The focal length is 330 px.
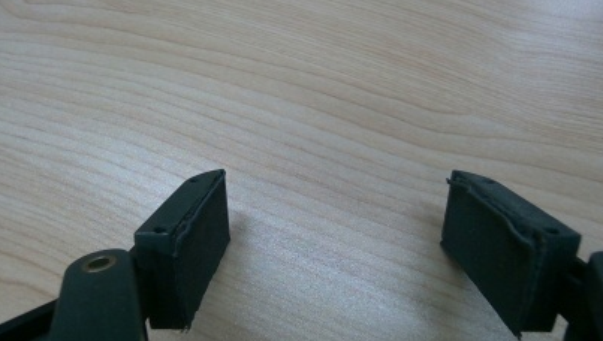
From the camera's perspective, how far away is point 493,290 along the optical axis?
0.073 meters

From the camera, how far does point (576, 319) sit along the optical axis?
0.200ft

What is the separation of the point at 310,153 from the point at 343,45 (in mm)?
61

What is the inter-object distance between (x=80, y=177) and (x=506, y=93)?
169mm

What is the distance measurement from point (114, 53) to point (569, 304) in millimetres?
179

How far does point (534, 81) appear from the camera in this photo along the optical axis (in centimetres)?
13.7

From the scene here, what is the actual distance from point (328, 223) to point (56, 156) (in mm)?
102

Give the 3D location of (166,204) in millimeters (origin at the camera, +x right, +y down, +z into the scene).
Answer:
(-28, 7, 68)

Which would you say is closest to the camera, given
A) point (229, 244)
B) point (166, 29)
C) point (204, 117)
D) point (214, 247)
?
point (214, 247)

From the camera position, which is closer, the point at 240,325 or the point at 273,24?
the point at 240,325

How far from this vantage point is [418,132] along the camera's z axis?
124mm

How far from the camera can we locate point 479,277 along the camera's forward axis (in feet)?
0.254

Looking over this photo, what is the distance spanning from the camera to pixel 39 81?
0.453 feet

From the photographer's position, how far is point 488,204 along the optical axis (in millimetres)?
74

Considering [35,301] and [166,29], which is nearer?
[35,301]

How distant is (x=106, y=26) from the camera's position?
0.512 ft

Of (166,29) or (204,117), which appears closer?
(204,117)

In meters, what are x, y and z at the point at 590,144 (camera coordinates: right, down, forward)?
(0.110, -0.010, 0.121)

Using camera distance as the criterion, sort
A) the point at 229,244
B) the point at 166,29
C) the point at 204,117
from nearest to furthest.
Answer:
the point at 229,244, the point at 204,117, the point at 166,29

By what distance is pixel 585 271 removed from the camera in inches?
2.40

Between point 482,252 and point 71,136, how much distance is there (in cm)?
14.3

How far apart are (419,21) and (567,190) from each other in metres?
0.098

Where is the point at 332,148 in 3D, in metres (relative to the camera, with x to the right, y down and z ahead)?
(0.012, -0.008, 0.121)
